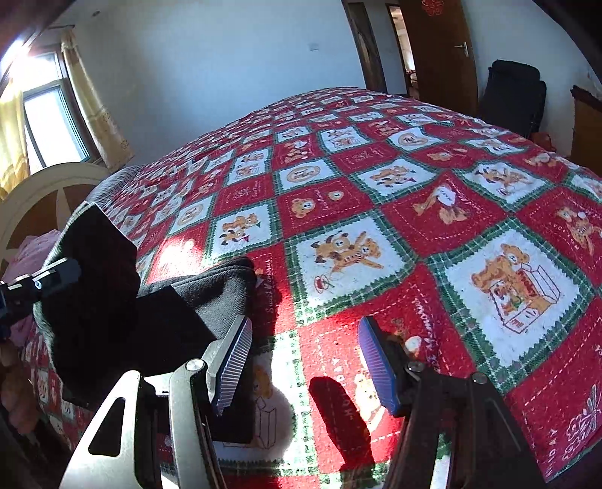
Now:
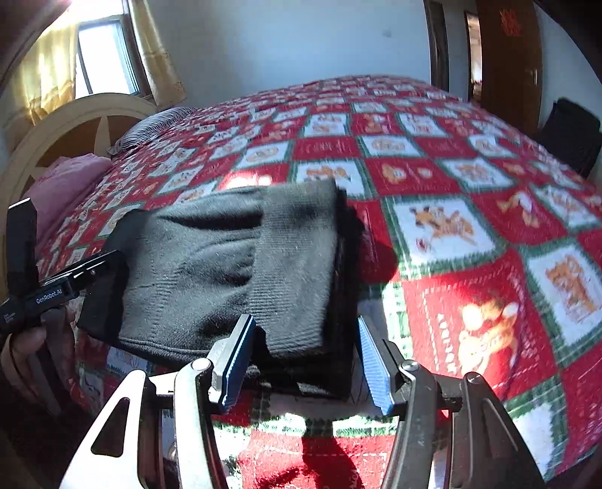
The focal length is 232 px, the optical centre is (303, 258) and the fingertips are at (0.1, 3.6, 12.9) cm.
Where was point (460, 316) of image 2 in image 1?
[356, 357]
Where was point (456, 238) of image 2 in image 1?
[358, 266]
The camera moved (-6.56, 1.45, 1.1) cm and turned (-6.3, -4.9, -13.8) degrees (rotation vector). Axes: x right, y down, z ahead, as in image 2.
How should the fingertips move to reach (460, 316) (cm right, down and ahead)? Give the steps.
Match in image 1: (356, 357)
Lens distortion: too large to triangulate
Depth by eye ≈ 11.2 cm
Right of the camera ≈ 9.4 cm
Down from the camera ≈ 3.4 cm
Offset = (right, down, depth) - fingertips = (9.4, 3.4, 11.2) - (0.1, 3.6, 12.9) = (9.3, -0.2, -1.7) cm
Between the fingers? no
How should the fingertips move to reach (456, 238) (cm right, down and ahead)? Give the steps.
Match in image 1: (358, 266)
Lens distortion: too large to triangulate
Depth by eye ≈ 15.2 cm
Right of the camera ≈ 11.9 cm
Down from the camera ≈ -1.5 cm
Offset = (right, down, depth) - fingertips = (11.9, -1.5, 15.2) - (0.1, 3.6, 12.9) = (11.8, -5.1, 2.3) cm
Between the fingers? no
